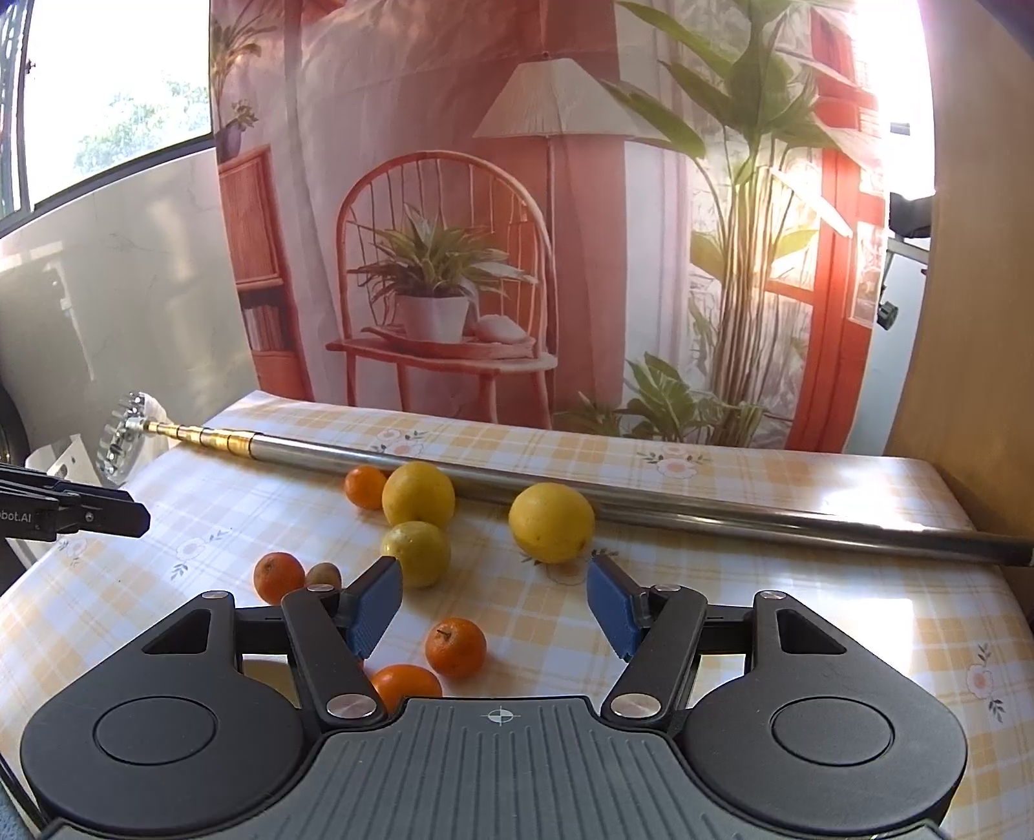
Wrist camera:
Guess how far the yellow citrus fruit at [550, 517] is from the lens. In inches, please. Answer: Depth: 12 inches.
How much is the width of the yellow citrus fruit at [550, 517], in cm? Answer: It measures about 6 centimeters.
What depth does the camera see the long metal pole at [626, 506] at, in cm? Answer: Depth: 35 centimeters.
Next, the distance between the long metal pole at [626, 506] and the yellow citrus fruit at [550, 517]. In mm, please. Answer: My estimate is 73 millimeters.
